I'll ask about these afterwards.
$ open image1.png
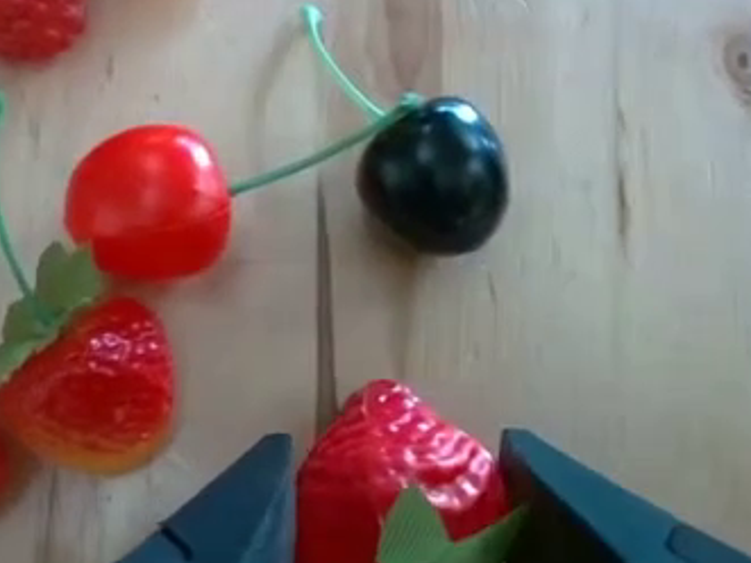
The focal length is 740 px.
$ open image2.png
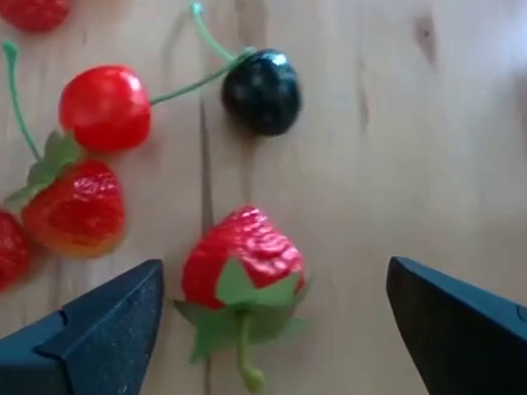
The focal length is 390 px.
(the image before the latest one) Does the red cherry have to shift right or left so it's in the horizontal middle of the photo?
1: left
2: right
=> 2
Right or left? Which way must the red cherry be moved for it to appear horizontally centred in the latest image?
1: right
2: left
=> 1
